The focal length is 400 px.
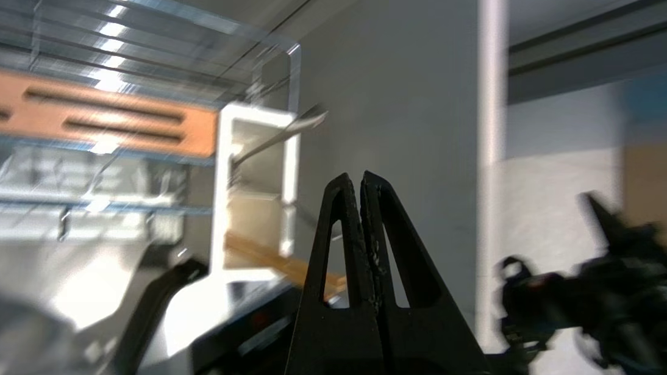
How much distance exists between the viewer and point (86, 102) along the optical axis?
309 millimetres

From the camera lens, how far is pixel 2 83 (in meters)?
0.285

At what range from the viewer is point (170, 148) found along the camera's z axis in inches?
13.24

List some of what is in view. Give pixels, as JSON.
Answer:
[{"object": "dark mechanism", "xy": [611, 297]}]

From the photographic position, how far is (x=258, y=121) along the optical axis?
37.8 cm
